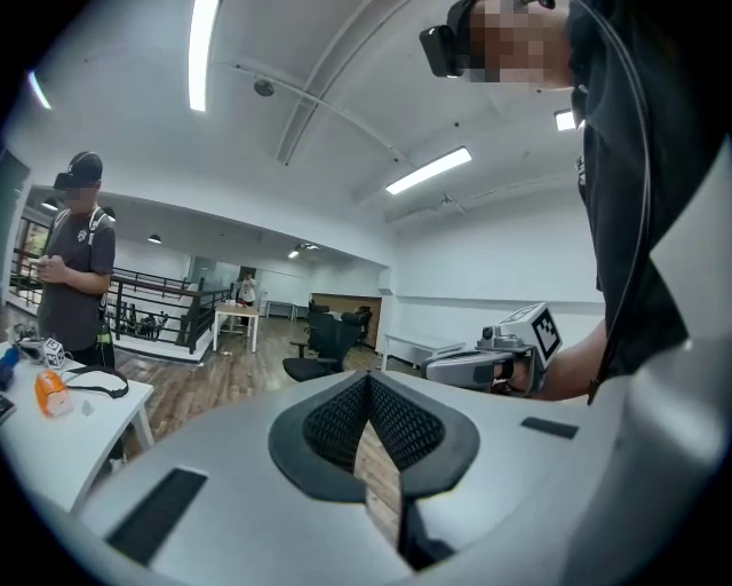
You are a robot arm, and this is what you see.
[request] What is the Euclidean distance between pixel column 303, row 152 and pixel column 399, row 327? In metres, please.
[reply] Best guess: 3.76 meters.
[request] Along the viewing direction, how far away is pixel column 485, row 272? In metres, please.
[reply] It's roughly 2.39 meters from the lens.
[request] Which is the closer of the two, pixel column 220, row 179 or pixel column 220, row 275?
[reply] Pixel column 220, row 179, it seems.
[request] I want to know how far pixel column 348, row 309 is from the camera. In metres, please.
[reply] It's roughly 5.24 meters from the lens.
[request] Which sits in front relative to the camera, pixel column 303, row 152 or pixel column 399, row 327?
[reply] Pixel column 303, row 152, it seems.
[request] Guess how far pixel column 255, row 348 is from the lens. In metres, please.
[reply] That's 2.96 meters.
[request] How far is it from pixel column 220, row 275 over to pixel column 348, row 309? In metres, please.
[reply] I get 4.64 meters.
